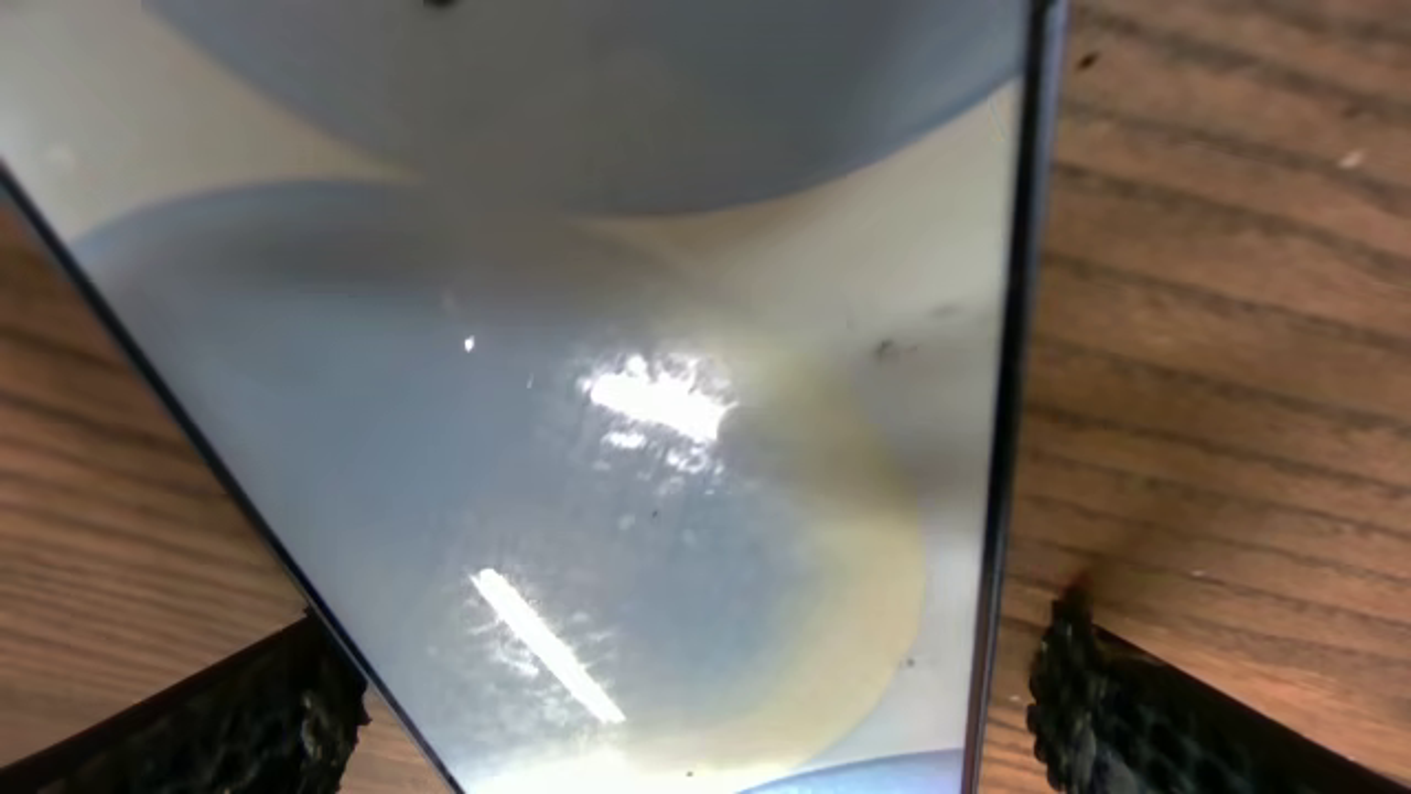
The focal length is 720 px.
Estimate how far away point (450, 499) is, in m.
0.08
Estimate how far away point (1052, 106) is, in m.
0.06
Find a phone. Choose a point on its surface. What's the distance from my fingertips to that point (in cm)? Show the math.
Where the fingertips would meet: pixel (700, 652), depth ≈ 9.5 cm
Phone: pixel (552, 272), depth ≈ 6.4 cm
Forward = object depth - fingertip depth = 6.4 - 9.5 = -3.1 cm
Right of the fingertips ≈ -1.3 cm
Down from the fingertips ≈ -4.5 cm
Distance = √(forward² + right² + down²) = √((-3.1)² + (-1.3)² + (-4.5)²) = 5.6 cm
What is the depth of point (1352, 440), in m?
0.07
